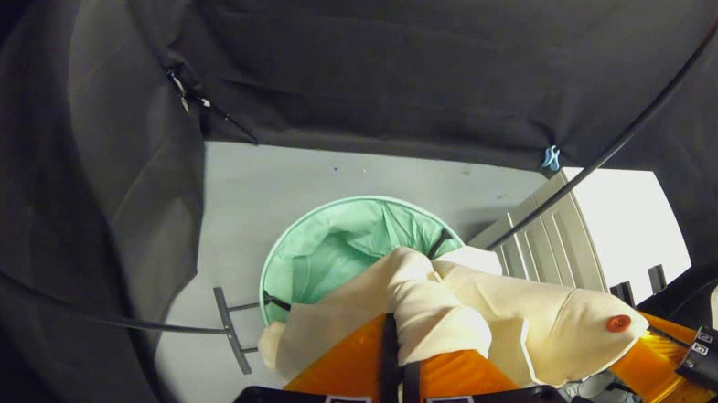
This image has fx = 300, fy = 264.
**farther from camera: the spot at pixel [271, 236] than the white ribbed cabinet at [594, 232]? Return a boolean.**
True

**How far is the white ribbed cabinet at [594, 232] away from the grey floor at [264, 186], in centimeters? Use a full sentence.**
Measured point to point, the white ribbed cabinet at [594, 232] and the grey floor at [264, 186] are 109.0 cm apart.

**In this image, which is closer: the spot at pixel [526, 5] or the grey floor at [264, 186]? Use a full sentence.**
Measured from the camera, the closer of the spot at pixel [526, 5] and the grey floor at [264, 186] is the spot at pixel [526, 5].

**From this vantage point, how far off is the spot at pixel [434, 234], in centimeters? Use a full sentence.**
The depth of the spot at pixel [434, 234] is 53.2 cm.

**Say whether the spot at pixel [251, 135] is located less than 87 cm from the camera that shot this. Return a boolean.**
False

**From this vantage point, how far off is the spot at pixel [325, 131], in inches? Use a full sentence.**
The distance between the lens and the spot at pixel [325, 131] is 44.7 in.

